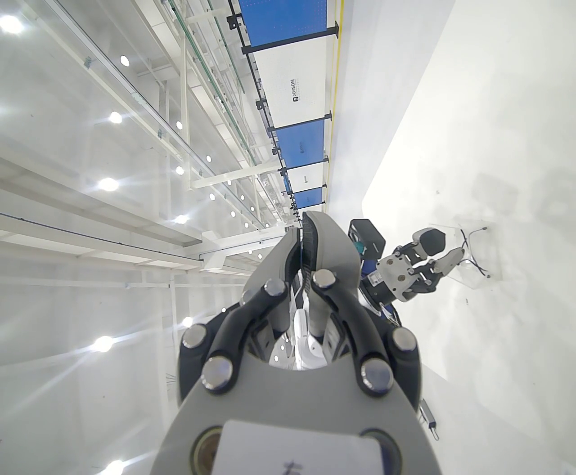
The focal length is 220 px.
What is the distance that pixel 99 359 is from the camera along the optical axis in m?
3.105

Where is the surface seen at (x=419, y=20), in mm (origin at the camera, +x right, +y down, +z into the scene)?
(726, -1274, 1206)

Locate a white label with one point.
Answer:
(305, 450)

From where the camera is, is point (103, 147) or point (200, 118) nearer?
point (103, 147)

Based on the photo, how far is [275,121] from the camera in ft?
12.513

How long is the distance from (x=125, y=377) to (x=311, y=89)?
18.606 ft

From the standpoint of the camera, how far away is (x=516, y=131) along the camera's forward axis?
0.752 ft

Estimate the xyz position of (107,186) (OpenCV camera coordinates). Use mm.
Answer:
(-3546, -840, 3738)

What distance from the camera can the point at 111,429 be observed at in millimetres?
2972

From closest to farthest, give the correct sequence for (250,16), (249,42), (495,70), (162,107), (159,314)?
(495,70), (250,16), (249,42), (159,314), (162,107)

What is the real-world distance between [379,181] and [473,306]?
1.359ft

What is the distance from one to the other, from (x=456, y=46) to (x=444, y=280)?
0.404m

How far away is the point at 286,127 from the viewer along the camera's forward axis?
399.1 cm

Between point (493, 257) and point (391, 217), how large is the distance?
345 mm

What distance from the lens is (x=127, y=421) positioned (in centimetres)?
321.2

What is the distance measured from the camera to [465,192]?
0.334 meters

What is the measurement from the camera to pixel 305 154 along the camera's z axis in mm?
4782

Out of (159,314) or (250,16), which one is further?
(159,314)
